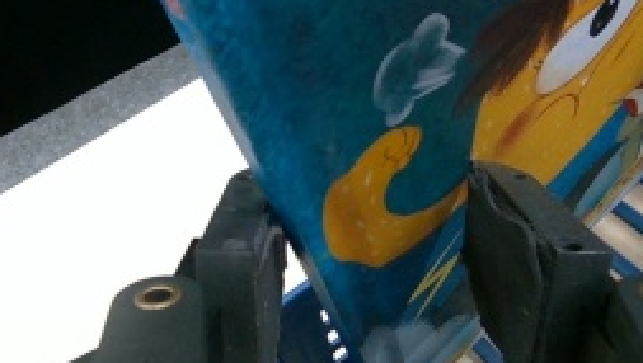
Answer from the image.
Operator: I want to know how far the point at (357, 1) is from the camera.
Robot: 6.3cm
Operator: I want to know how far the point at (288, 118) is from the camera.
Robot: 6.8cm
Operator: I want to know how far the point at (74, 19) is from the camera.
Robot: 91.7cm
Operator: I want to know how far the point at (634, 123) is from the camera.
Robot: 17.9cm
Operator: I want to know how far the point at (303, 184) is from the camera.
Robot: 7.6cm
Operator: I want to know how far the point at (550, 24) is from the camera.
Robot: 9.2cm
